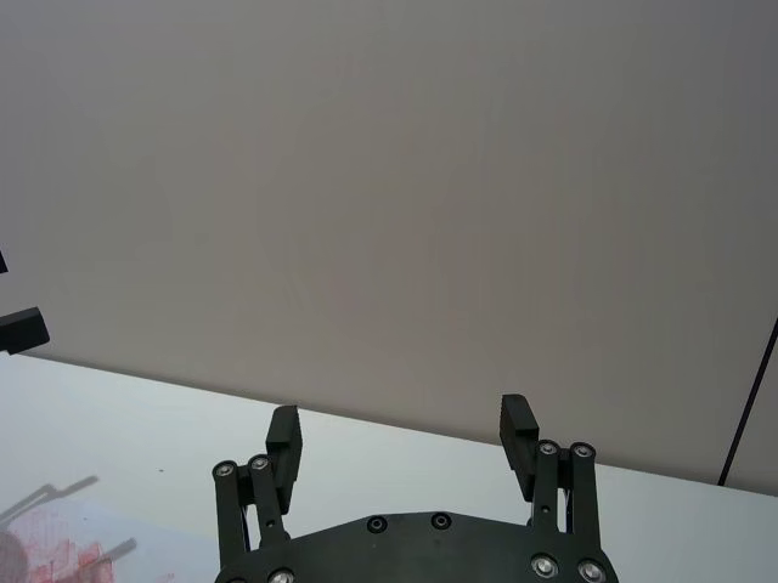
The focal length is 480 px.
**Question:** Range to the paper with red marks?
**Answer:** ~34.0 centimetres

